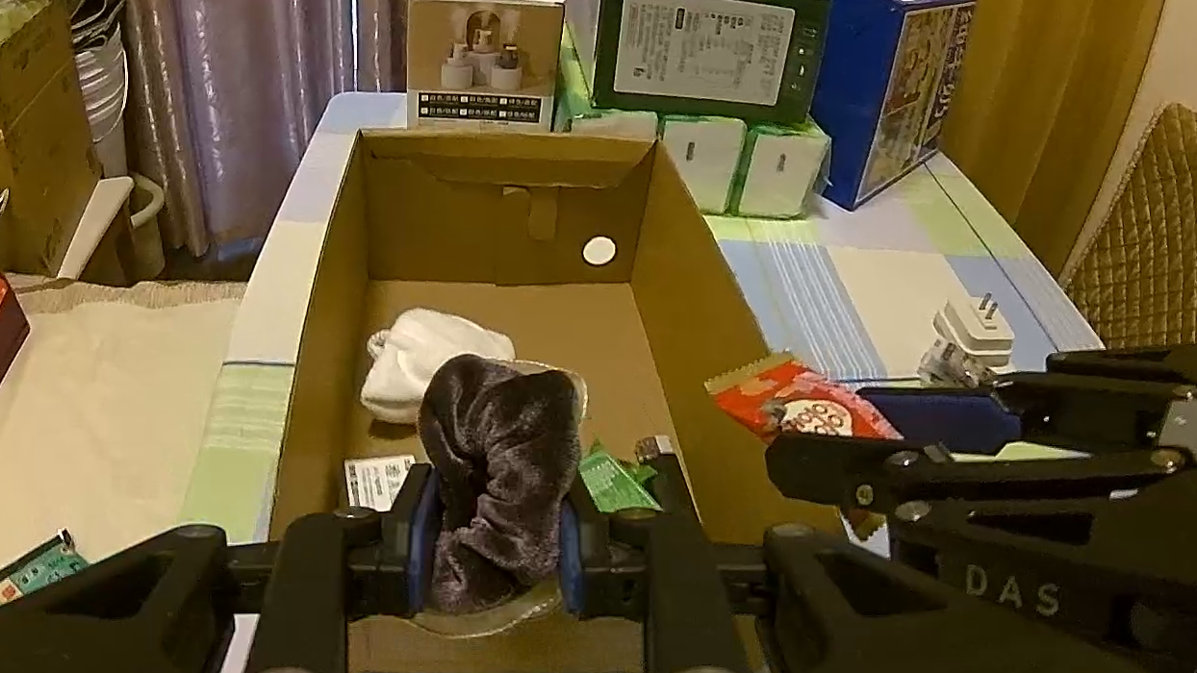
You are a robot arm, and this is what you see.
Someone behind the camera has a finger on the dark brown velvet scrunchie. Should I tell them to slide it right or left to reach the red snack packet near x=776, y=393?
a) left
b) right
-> b
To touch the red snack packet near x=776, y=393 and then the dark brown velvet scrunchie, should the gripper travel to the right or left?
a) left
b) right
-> a
